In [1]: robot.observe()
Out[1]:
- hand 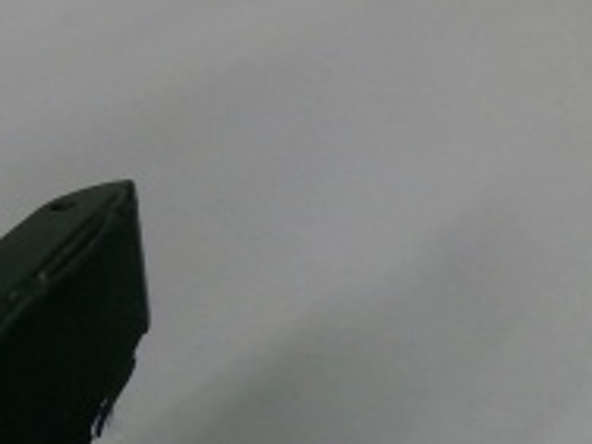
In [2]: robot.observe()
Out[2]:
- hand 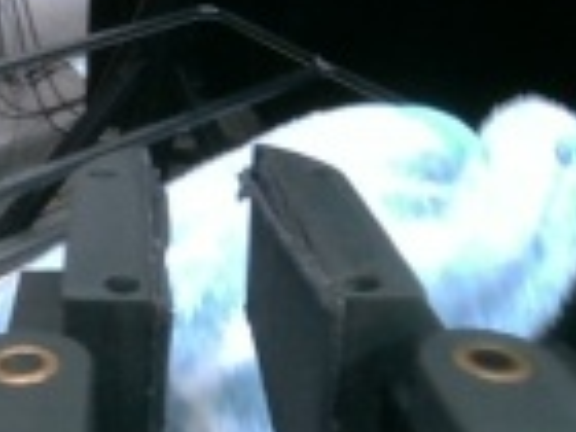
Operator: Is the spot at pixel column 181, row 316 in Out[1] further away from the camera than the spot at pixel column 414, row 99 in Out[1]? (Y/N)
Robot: N.
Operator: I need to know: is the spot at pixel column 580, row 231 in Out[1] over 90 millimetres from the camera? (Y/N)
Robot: Y.
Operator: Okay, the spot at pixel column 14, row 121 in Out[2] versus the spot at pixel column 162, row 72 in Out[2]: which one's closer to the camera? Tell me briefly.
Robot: The spot at pixel column 162, row 72 in Out[2] is nearer.
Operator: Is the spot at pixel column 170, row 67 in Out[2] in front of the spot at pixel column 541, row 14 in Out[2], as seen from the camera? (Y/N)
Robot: N.
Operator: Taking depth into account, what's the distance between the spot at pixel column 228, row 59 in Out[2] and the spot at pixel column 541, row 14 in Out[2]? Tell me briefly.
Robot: Around 539 millimetres, point to point.
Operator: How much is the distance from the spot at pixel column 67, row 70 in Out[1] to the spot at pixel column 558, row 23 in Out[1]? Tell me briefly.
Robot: roughly 142 millimetres
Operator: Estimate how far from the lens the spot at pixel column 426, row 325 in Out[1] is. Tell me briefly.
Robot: Estimated at 147 millimetres.
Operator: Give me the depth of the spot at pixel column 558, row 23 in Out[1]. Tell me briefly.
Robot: Estimated at 198 millimetres.
